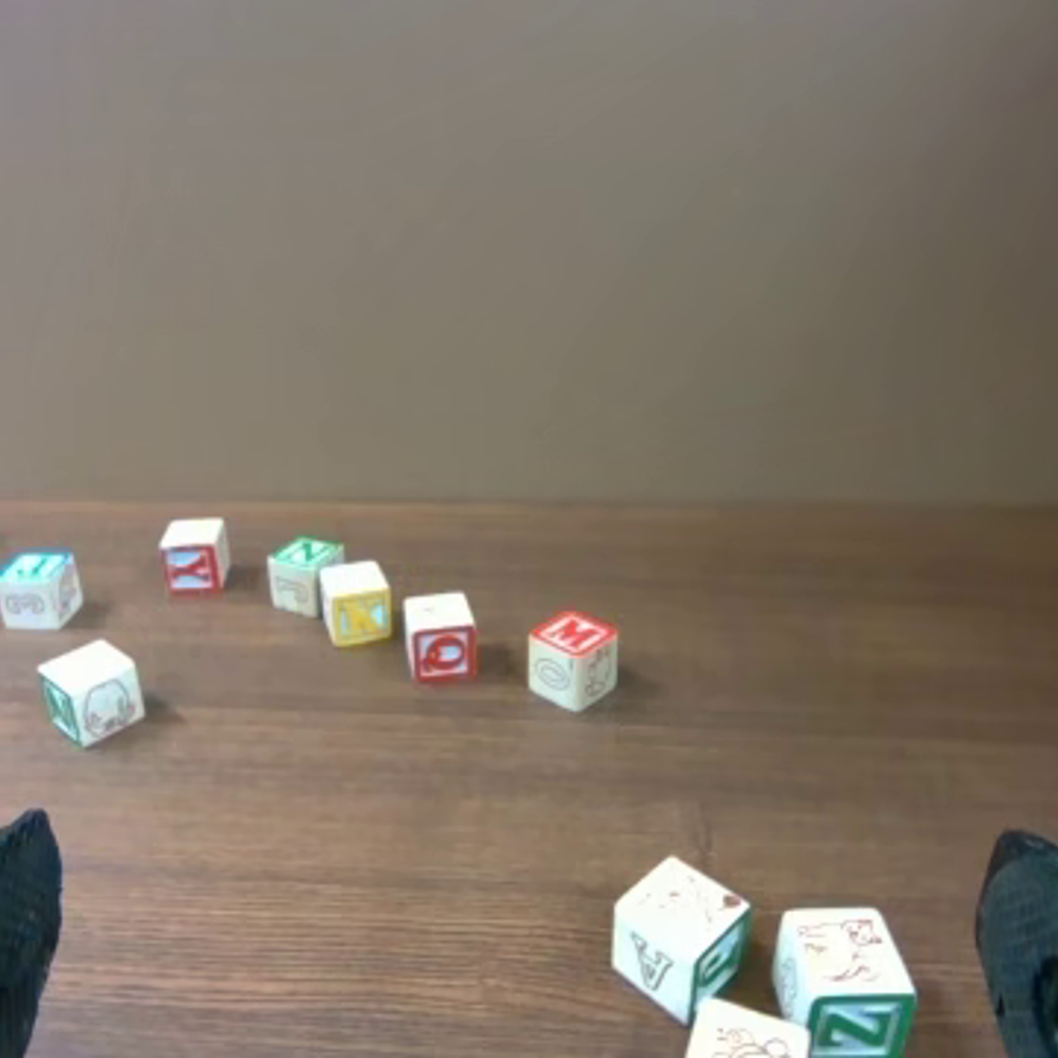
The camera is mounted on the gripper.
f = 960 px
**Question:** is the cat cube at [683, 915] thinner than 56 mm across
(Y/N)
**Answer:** Y.

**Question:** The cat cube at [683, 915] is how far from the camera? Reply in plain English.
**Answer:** Relative to the camera, the cat cube at [683, 915] sits at a depth of 289 mm.

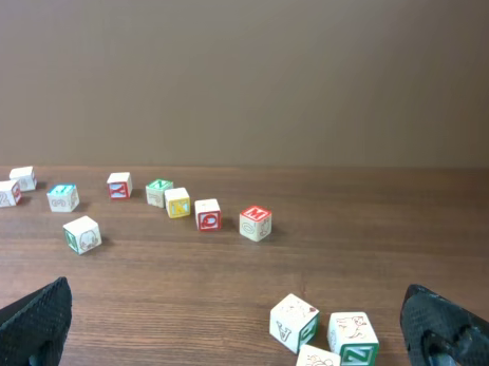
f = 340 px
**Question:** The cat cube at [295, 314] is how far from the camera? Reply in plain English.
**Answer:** Relative to the camera, the cat cube at [295, 314] sits at a depth of 289 mm.

